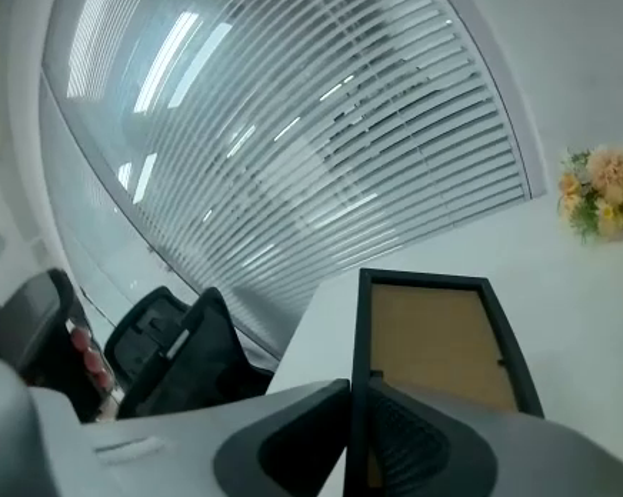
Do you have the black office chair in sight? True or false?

True

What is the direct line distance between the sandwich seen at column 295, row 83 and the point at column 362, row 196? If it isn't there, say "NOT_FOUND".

NOT_FOUND

